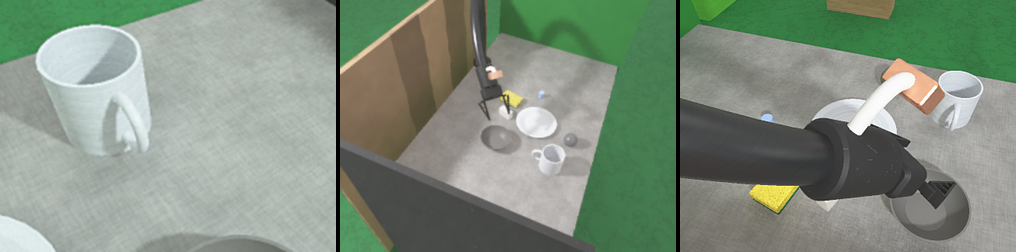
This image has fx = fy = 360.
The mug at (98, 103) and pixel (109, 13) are 62.1 inches apart.
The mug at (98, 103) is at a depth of 12.1 inches.
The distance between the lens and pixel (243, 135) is 14.2 inches.
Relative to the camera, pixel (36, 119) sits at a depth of 15.4 inches.
